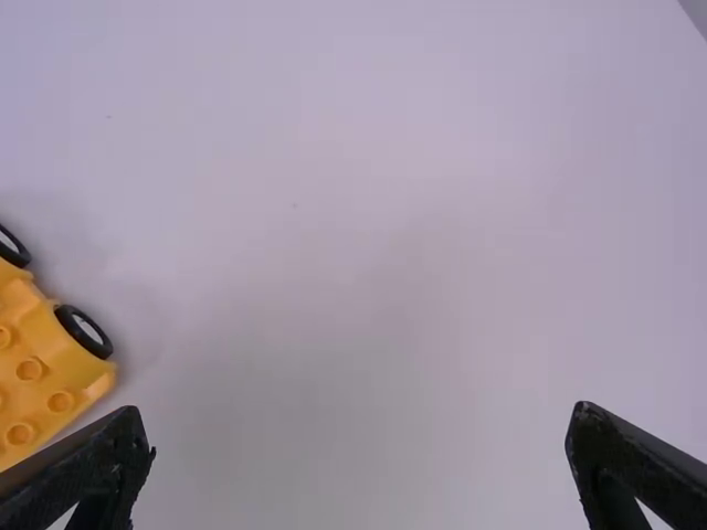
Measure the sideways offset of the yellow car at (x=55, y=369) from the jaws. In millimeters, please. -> 109 to the left
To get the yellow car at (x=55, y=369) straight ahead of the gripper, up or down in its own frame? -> down
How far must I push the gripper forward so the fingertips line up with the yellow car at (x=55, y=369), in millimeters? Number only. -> 53
